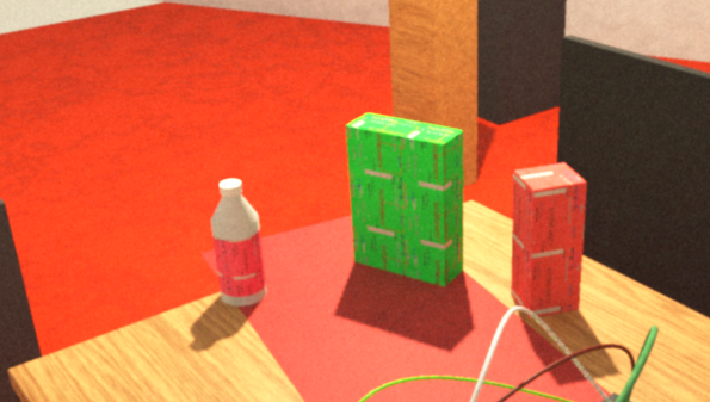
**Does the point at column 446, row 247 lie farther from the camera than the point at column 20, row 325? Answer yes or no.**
No

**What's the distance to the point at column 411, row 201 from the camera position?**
4.6 feet

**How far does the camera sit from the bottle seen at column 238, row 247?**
4.5 feet

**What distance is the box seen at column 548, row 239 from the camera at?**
4.2 feet

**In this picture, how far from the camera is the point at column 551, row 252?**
4.2 feet

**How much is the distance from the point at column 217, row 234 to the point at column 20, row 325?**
3.0 feet

